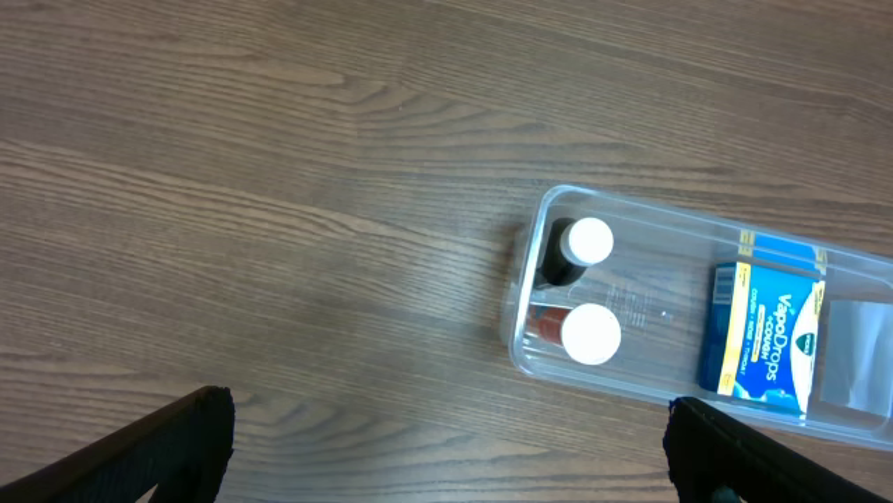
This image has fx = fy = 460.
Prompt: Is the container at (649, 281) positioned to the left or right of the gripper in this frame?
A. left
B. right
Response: B.

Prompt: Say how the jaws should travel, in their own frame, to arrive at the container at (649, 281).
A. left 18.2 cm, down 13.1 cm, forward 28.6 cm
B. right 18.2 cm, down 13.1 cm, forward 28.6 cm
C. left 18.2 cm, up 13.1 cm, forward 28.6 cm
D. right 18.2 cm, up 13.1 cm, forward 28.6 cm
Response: B.

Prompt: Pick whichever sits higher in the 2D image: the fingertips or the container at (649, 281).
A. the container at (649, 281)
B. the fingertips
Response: A.

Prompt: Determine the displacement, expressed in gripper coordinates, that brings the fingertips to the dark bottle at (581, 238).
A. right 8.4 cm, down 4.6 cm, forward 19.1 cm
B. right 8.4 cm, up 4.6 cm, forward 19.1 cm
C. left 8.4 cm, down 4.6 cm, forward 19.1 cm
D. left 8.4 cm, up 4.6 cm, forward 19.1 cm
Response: A.

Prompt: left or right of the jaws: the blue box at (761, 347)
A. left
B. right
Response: B.

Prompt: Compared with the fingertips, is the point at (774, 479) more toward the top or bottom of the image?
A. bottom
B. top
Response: A.

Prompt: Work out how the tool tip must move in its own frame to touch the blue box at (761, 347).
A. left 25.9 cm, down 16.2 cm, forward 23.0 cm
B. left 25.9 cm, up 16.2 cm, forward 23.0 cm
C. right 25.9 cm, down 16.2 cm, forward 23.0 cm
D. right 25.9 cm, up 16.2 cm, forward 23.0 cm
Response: C.

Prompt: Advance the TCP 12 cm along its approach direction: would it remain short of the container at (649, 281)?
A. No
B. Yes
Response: B.

